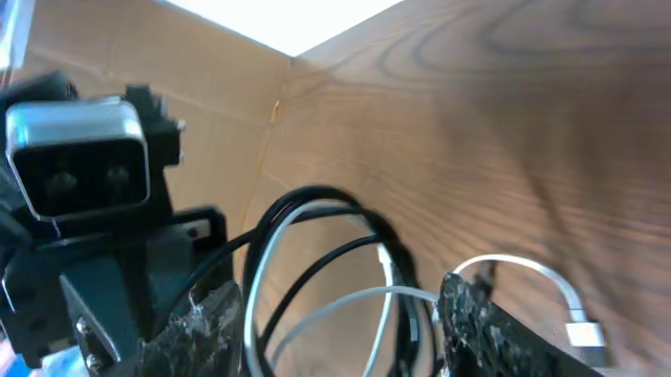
planar fingertip move to the white plug at 585,335 (inches; positive means right and down)	(6.4, 4.2)
end effector approach offset of the white plug at 585,335 (inches)	3.4
